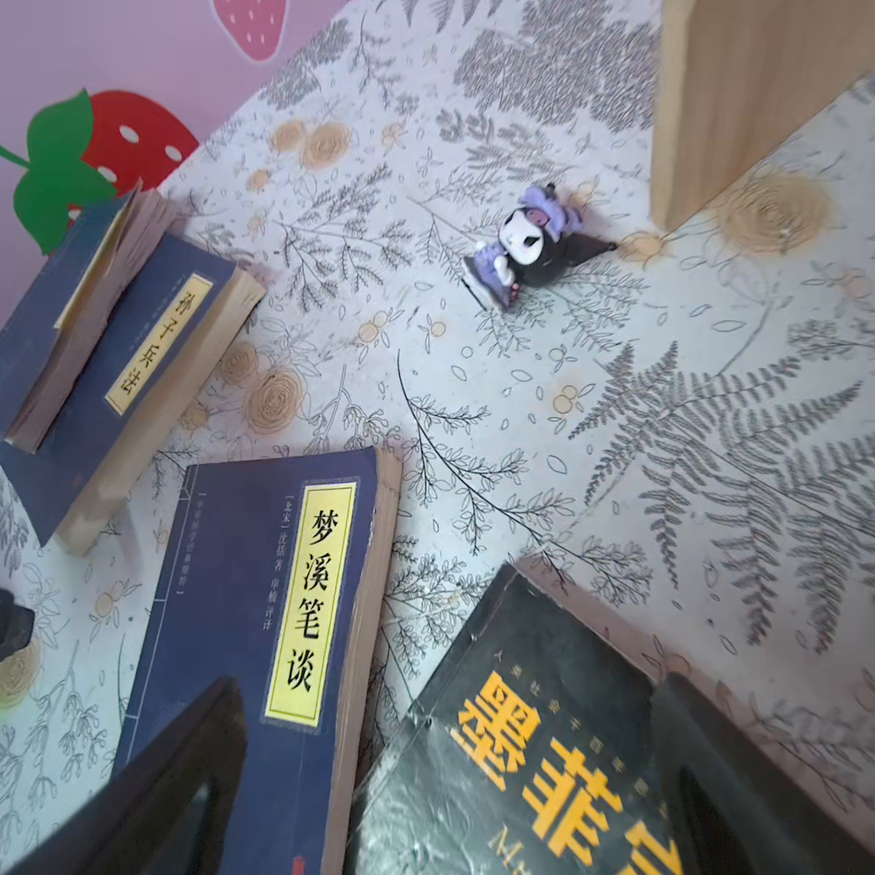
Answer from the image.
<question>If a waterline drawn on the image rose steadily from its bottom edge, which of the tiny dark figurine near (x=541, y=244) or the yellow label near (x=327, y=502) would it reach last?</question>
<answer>The tiny dark figurine.</answer>
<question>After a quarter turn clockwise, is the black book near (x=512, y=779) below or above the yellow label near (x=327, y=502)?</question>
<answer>Below.</answer>
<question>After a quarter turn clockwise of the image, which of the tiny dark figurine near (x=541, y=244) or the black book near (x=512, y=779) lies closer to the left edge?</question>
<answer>The black book.</answer>
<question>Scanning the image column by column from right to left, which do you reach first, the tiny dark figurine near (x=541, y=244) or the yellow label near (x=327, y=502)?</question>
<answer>The tiny dark figurine.</answer>
